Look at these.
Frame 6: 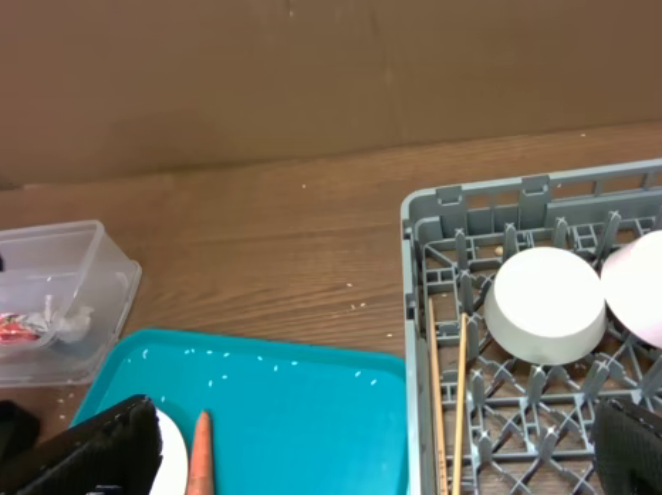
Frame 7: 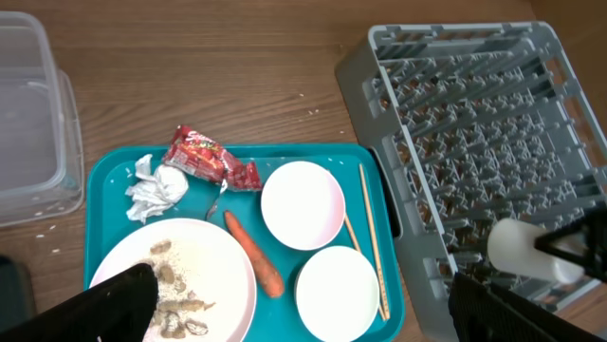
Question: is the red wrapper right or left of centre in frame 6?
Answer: Left.

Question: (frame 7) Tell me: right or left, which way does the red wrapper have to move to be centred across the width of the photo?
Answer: Right.

